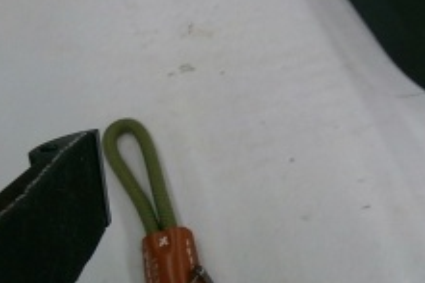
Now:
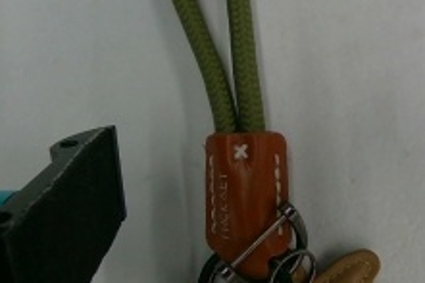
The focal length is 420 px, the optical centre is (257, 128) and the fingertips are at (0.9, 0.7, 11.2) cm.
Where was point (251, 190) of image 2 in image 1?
[174, 265]
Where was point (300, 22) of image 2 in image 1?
[193, 166]
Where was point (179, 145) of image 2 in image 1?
[124, 256]
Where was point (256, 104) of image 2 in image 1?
[170, 214]
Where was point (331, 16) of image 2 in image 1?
[211, 159]
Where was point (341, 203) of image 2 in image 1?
[240, 271]
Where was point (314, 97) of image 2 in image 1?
[207, 208]
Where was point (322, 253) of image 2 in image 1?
out of view
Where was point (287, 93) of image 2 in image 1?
[190, 208]
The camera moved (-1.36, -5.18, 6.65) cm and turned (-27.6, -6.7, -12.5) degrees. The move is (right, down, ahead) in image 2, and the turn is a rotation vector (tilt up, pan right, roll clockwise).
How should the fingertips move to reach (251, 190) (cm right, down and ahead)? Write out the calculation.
Match in image 1: (174, 265)
Lens distortion: small
Corrected for the turn = (174, 265) rotated by (27.6, 6.7, 12.5) degrees = (222, 43)
Shift in y = 43 - 190 = -147 px
Pixels from centre = 43 - 128 = -85 px
Depth = (focal length * move down - pixels from centre * move ahead) / shift = (420 * (-5.18) - (-85) * 6.65) / (-147) = (-2175.6 - (-565.25)) / (-147) = -1610.35 / (-147) = 11.0 cm
Right of the camera = (x - centre x) * depth / focal length = (251 - 257) * 11.0 / 420 = -0.2 cm
Down from the camera = (y - centre y) * depth / focal length = (190 - 128) * 11.0 / 420 = 1.6 cm
Offset = (right, down, depth) - fingertips = (-0.2, 1.6, 11.0) - (0.9, 0.7, 11.2) = (-1.1, 0.9, -0.2) cm
Between the fingers? yes
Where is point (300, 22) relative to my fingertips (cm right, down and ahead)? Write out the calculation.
Match in image 1: (193, 166)
Lens distortion: small
Corrected for the turn = (193, 166) rotated by (27.6, 6.7, 12.5) degrees = (256, -54)
Shift in y = -54 - 22 = -76 px
Pixels from centre = -54 - 128 = -182 px
Depth = (focal length * move down - pixels from centre * move ahead) / shift = (420 * (-5.18) - (-182) * 6.65) / (-76) = (-2175.6 - (-1210.3)) / (-76) = -965.3 / (-76) = 12.7 cm
Right of the camera = (x - centre x) * depth / focal length = (300 - 257) * 12.7 / 420 = 1.3 cm
Down from the camera = (y - centre y) * depth / focal length = (22 - 128) * 12.7 / 420 = -3.2 cm
Offset = (right, down, depth) - fingertips = (1.3, -3.2, 12.7) - (0.9, 0.7, 11.2) = (0.4, -3.9, 1.5) cm
Between the fingers? no
